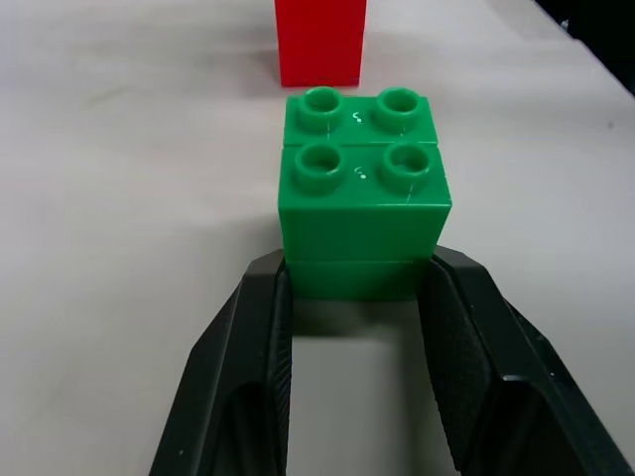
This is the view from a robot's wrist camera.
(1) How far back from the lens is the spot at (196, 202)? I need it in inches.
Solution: Its depth is about 4.5in.
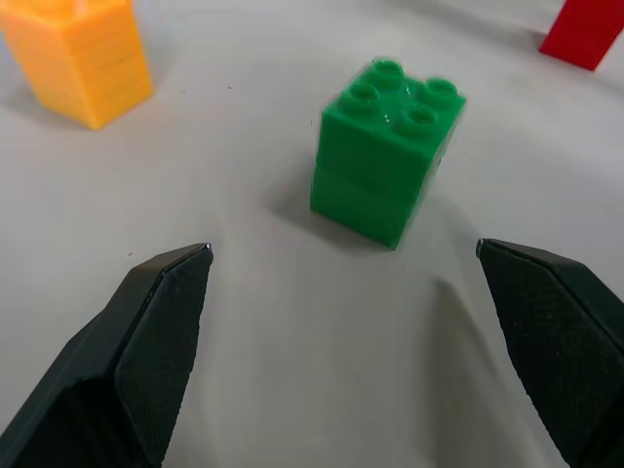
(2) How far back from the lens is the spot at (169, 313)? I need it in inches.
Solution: Its depth is about 2.8in.
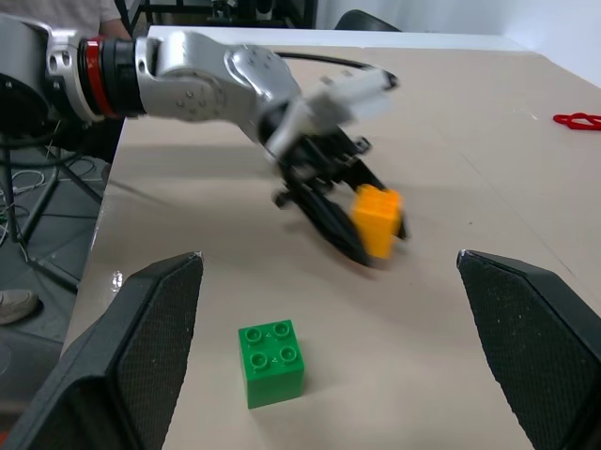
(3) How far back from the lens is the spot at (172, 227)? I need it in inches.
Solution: Its depth is about 12.2in.
